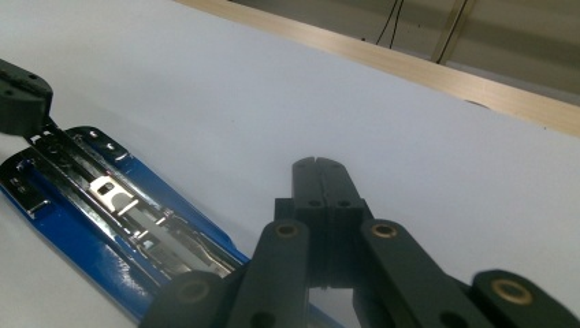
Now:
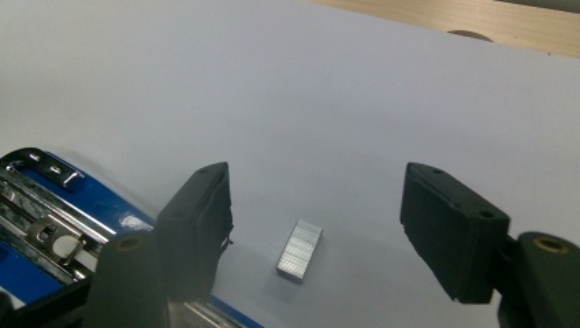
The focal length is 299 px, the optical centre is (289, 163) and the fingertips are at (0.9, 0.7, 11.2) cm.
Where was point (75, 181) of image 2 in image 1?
[125, 159]
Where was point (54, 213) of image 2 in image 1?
[111, 177]
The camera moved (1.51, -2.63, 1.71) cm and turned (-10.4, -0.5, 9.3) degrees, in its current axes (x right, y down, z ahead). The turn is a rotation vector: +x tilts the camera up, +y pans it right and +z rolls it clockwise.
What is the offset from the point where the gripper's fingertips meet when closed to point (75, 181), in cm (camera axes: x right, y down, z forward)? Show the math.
Match in image 1: (125, 159)
Lens distortion: small
Corrected for the turn = (125, 159) rotated by (10.4, 0.5, -9.3) degrees = (124, 131)
Shift in y = 131 - 181 = -50 px
Pixels from centre = 131 - 163 = -32 px
Depth = (focal length × move down - pixels from centre × move ahead) / shift = (299 × (-2.63) - (-32) × 1.71) / (-50) = (-786.37 - (-54.72)) / (-50) = -731.65 / (-50) = 14.6 cm
Right of the camera ≈ -10.6 cm
Down from the camera ≈ 0.9 cm
From the fingertips = (right, down, depth) - fingertips = (-10.6, 0.9, 14.6) - (0.9, 0.7, 11.2) = (-11.5, 0.2, 3.4) cm
Between the fingers? no
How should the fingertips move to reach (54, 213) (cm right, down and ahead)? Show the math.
Match in image 1: (111, 177)
Lens distortion: small
Corrected for the turn = (111, 177) rotated by (10.4, 0.5, -9.3) degrees = (115, 151)
Shift in y = 151 - 213 = -62 px
Pixels from centre = 151 - 163 = -12 px
Depth = (focal length × move down - pixels from centre × move ahead) / shift = (299 × (-2.63) - (-12) × 1.71) / (-62) = (-786.37 - (-20.52)) / (-62) = -765.85 / (-62) = 12.4 cm
Right of the camera ≈ -9.9 cm
Down from the camera ≈ 2.1 cm
From the fingertips = (right, down, depth) - fingertips = (-9.9, 2.1, 12.4) - (0.9, 0.7, 11.2) = (-10.8, 1.4, 1.2) cm
Between the fingers? no
